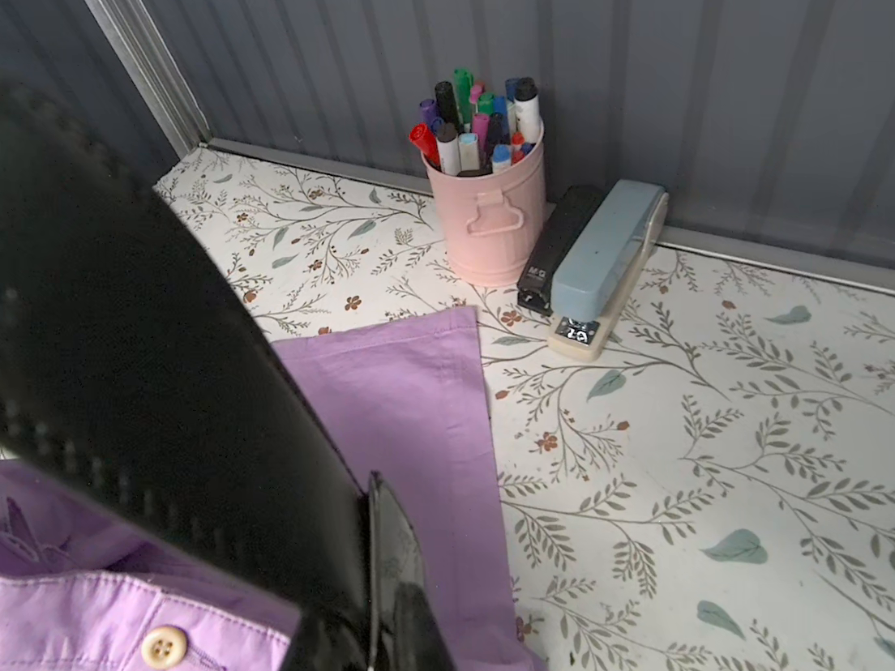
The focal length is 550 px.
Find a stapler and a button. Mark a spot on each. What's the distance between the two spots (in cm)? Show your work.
Stapler: pixel (600, 269), depth ≈ 37.7 cm
Button: pixel (167, 641), depth ≈ 20.9 cm
Gap across the image ≈ 27.6 cm
Depth gap = 37.7 - 20.9 = 16.8 cm
Total distance = √(gap across the image² + depth gap²) = √(27.6² + 16.8²) = 32.3 cm
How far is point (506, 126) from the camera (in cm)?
39.6
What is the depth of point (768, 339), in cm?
37.9
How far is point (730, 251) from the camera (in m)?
0.429
